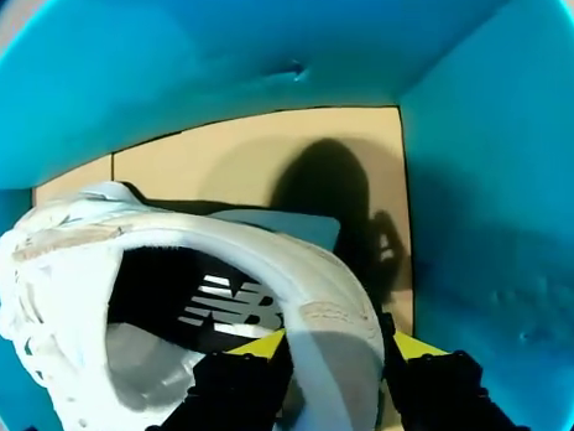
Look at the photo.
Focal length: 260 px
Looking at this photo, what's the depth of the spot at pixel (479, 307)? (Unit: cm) 8.4 cm
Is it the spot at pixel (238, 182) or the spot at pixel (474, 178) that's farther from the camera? the spot at pixel (238, 182)
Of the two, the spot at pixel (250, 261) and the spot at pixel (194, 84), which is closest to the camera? the spot at pixel (250, 261)
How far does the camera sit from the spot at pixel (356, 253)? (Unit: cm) 15.8 cm
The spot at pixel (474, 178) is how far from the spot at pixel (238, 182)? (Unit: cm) 13.0 cm
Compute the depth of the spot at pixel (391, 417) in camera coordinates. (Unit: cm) 15.8 cm
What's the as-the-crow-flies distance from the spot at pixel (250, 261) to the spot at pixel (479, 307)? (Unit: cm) 9.6 cm
